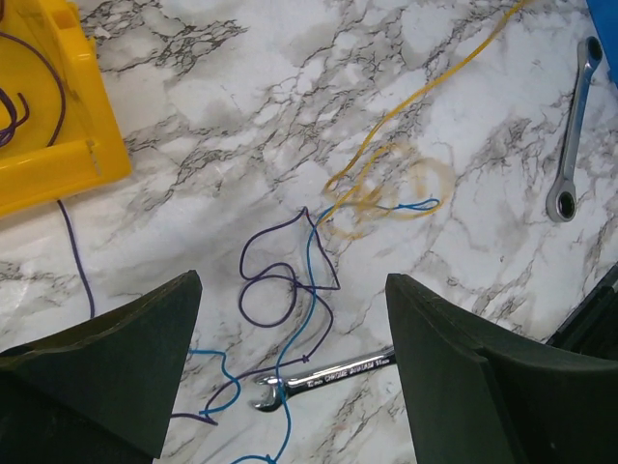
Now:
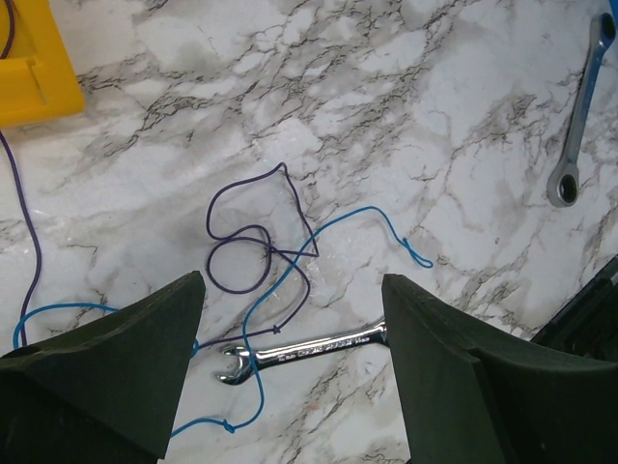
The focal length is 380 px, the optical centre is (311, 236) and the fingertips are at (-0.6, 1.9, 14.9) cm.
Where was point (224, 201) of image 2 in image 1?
[252, 243]
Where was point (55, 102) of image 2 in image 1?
[107, 172]
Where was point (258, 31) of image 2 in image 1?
[274, 84]
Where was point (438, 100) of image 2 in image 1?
[441, 131]
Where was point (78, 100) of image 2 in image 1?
[126, 166]
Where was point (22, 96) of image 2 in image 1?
[80, 171]
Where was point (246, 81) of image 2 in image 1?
[266, 131]
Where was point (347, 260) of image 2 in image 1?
[364, 288]
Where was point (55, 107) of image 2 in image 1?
[106, 176]
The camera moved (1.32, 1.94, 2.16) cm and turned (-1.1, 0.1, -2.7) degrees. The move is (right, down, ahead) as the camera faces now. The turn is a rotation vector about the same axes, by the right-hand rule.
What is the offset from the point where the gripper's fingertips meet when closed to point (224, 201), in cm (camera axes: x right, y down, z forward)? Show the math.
Match in image 1: (252, 243)
Lens distortion: small
Without the rotation = (252, 243) rotated by (1.1, -0.1, 2.7) degrees = (251, 233)
Shift in y = 233 - 201 = 32 px
Pixels from centre = 233 - 236 = -3 px
Depth = (focal length * move down - pixels from centre * move ahead) / shift = (380 * 1.94 - (-3) * 2.16) / 32 = (737.2 - (-6.48)) / 32 = 743.68 / 32 = 23.2 cm
Right of the camera = (x - centre x) * depth / focal length = (224 - 311) * 23.2 / 380 = -5.3 cm
Down from the camera = (y - centre y) * depth / focal length = (201 - 236) * 23.2 / 380 = -2.1 cm
From the fingertips = (right, down, depth) - fingertips = (-5.3, -2.1, 23.2) - (-0.6, 1.9, 14.9) = (-4.7, -4.0, 8.3) cm
Is that point where the fingertips would close? no
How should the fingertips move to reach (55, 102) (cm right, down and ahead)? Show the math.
Match in image 1: (107, 172)
Lens distortion: small
Without the rotation = (107, 172) rotated by (1.1, -0.1, 2.7) degrees = (109, 155)
Shift in x = 109 - 55 = 54 px
Pixels from centre = 109 - 311 = -202 px
Depth = (focal length * move right - pixels from centre * move ahead) / shift = (380 * 1.32 - (-202) * 2.16) / 54 = (501.6 - (-436.32)) / 54 = 937.92 / 54 = 17.4 cm
Right of the camera ≈ -11.9 cm
Down from the camera ≈ -6.2 cm
From the fingertips = (right, down, depth) - fingertips = (-11.9, -6.2, 17.4) - (-0.6, 1.9, 14.9) = (-11.3, -8.1, 2.5) cm
Is that point where the fingertips would close? no
